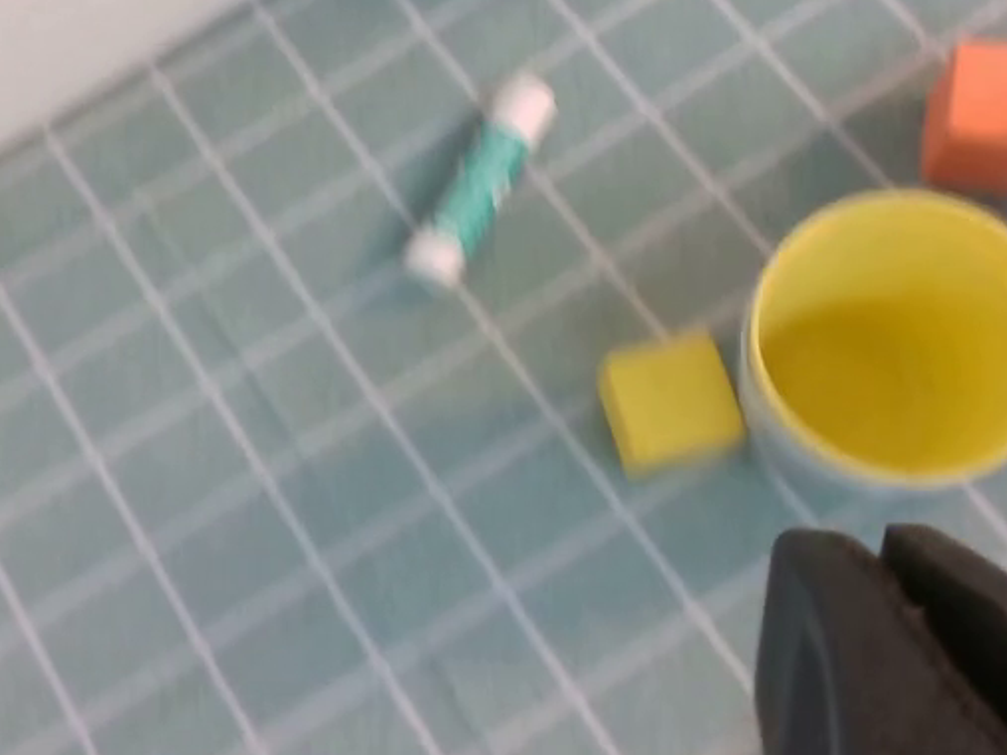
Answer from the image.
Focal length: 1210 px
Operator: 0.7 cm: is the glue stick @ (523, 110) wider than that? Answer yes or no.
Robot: yes
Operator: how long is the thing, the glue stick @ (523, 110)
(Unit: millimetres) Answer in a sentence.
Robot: Based on the photo, the length of the glue stick @ (523, 110) is estimated at 88 mm.
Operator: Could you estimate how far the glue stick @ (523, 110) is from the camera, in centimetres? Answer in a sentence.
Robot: Relative to the camera, the glue stick @ (523, 110) sits at a depth of 44.9 cm.
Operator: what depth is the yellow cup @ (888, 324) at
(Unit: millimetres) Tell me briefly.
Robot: The yellow cup @ (888, 324) is at a depth of 392 mm.
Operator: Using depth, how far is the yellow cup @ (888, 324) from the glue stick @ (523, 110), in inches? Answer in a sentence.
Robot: The actual distance between the yellow cup @ (888, 324) and the glue stick @ (523, 110) is close to 5.8 in.
